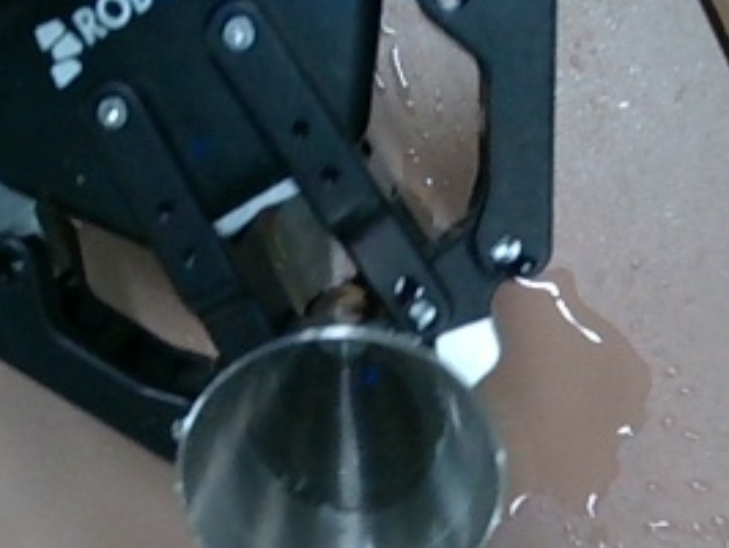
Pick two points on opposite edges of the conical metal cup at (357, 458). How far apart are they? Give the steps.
Physical span ≈ 5.4 cm
Opposite edges: (183, 440), (505, 474)
Apparent span = sqrt((505 - 183)^2 + (474 - 440)^2) = 324 px
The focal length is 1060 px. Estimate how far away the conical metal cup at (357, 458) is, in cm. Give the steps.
Distance from the camera = focal length * physical span / apparent span = 1060 * 5.4 / 324 = 17.7 cm
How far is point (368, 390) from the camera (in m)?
0.17
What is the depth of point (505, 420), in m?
0.27
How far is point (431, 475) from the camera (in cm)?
18.0
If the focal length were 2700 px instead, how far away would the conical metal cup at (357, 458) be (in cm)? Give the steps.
Distance from the camera = focal length * physical span / apparent span = 2700 * 5.4 / 324 = 45.0 cm
